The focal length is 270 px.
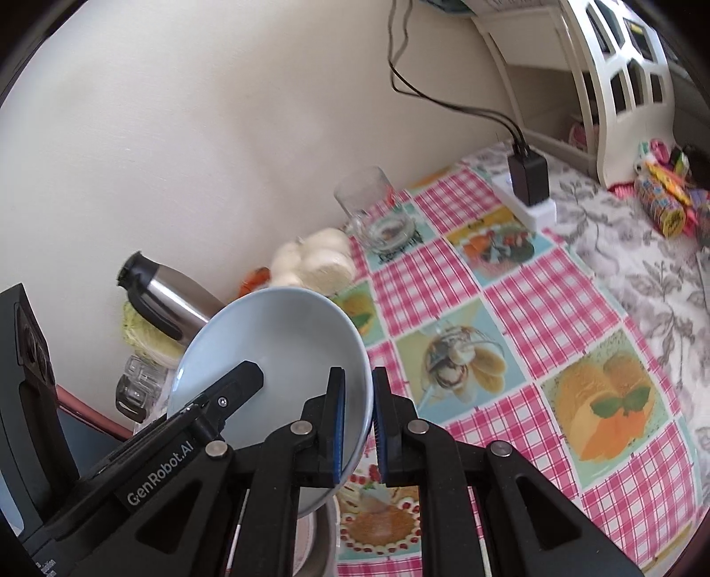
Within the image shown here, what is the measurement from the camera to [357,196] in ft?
1.13

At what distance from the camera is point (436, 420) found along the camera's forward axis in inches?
9.58

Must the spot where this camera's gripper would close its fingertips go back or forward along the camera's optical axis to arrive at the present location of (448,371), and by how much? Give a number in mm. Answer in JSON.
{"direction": "forward", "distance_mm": 136}

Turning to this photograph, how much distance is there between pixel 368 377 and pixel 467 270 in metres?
0.26

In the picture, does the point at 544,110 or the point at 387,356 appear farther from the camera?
the point at 544,110

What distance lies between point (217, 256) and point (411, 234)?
1.433ft

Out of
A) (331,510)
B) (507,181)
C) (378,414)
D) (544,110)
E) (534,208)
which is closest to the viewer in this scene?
(378,414)

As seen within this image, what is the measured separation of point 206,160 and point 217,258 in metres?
0.23

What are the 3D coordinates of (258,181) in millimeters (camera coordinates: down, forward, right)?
(-246, 476, -189)

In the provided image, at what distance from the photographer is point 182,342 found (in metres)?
0.47

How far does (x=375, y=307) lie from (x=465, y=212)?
20.6 cm

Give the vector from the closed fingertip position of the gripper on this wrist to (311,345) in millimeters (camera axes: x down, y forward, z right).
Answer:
(-15, 14, -23)

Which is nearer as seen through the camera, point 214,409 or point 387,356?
point 214,409

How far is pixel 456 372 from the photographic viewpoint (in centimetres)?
26.1

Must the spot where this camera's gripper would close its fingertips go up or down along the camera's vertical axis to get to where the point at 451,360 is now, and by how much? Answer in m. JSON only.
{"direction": "down", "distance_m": 0.022}

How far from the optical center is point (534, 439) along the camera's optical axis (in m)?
0.18

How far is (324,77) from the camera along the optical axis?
357 mm

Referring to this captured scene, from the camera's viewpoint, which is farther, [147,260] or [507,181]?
[147,260]

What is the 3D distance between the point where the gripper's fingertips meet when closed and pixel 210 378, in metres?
0.09

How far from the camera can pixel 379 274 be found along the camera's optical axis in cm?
40.3

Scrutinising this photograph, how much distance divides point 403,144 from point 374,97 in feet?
0.38

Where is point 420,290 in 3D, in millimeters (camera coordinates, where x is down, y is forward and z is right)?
(-20, 339, 86)

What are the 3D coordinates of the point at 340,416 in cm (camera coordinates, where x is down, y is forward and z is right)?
(3.7, 8.6, -0.4)

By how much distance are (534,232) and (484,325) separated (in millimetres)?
152

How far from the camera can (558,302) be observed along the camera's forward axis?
0.23 m

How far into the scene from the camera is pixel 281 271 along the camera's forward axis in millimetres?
417

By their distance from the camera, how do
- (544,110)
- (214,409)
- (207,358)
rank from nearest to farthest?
1. (214,409)
2. (207,358)
3. (544,110)
